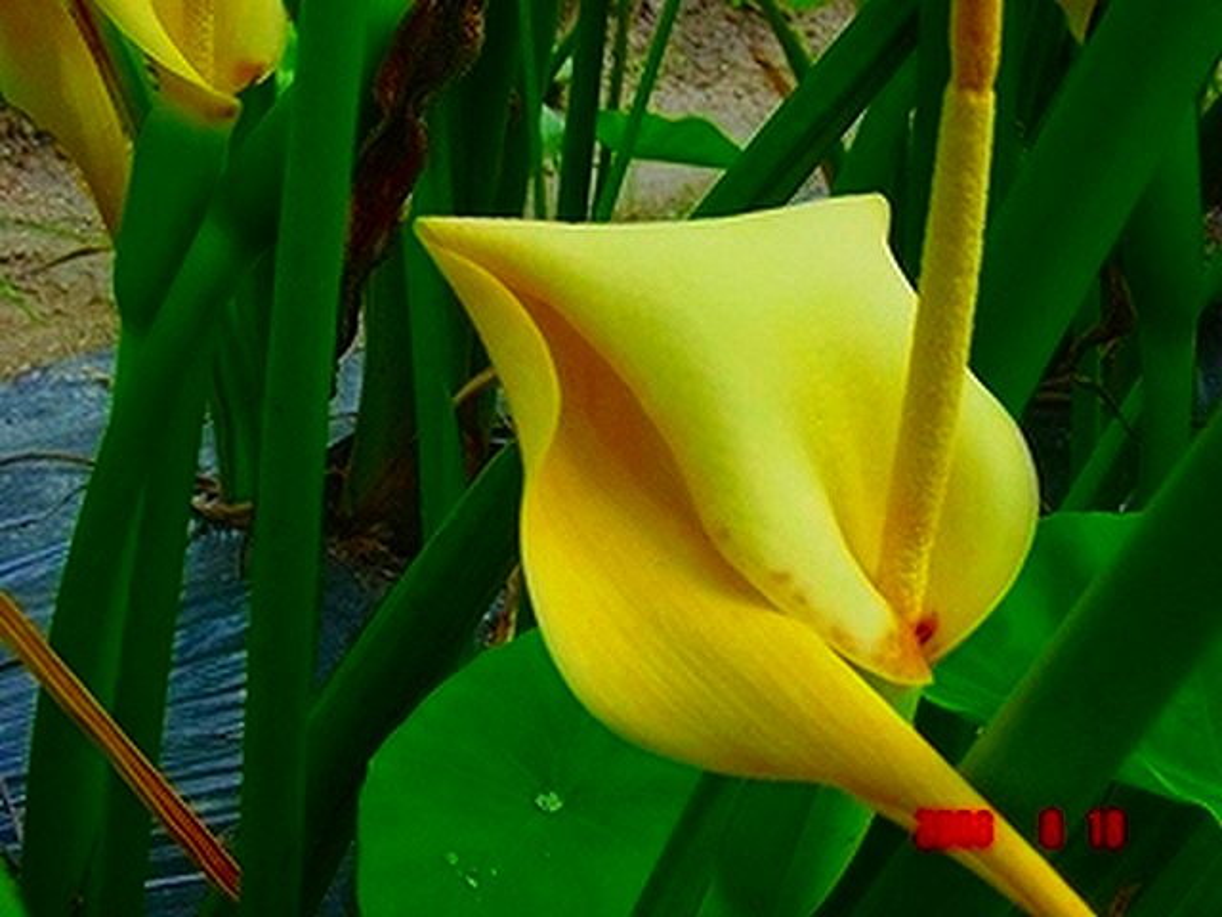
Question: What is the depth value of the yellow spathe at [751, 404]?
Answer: 63.6 cm.

